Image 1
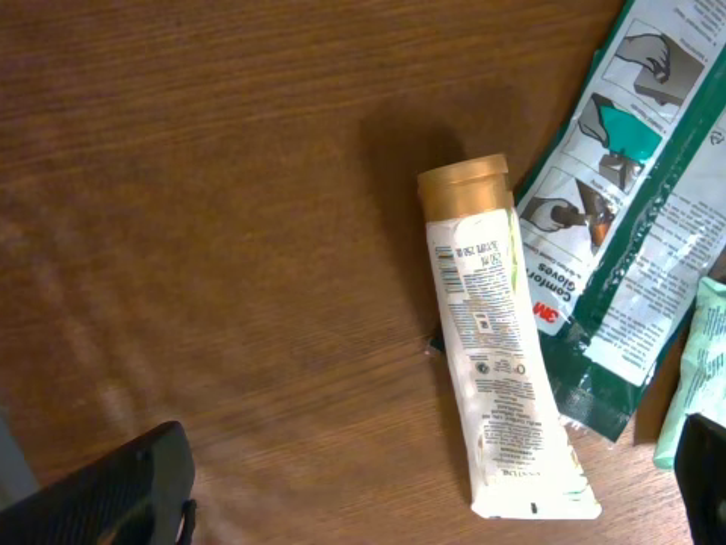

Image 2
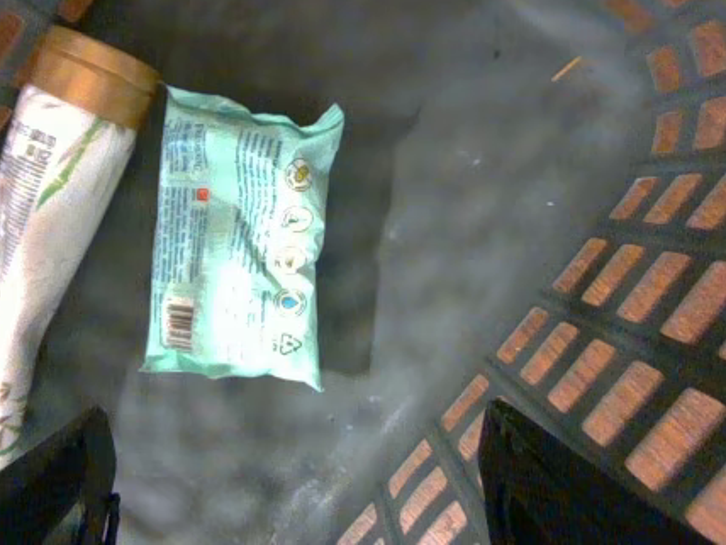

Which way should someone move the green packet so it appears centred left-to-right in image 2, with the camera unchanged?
right
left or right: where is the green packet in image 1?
right
